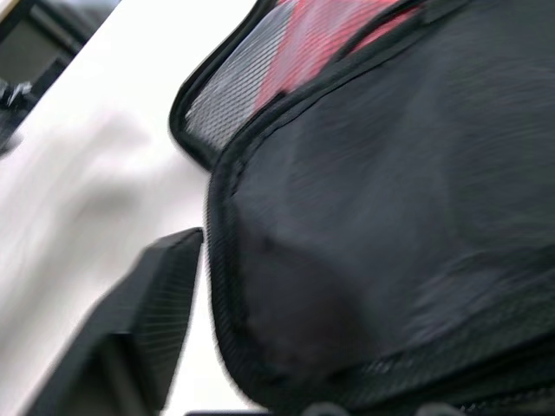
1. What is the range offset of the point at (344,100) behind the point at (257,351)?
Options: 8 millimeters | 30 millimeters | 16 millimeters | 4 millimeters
30 millimeters
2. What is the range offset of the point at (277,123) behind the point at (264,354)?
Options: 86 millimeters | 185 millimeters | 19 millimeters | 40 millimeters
40 millimeters
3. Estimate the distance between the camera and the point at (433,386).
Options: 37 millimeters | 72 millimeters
72 millimeters
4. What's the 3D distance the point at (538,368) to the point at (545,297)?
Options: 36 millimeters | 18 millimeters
18 millimeters
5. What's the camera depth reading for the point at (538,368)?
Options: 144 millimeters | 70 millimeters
70 millimeters
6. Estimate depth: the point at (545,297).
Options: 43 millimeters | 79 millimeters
79 millimeters
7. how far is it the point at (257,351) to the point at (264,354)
2 millimeters
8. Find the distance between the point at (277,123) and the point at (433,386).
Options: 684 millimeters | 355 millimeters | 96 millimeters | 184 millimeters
96 millimeters
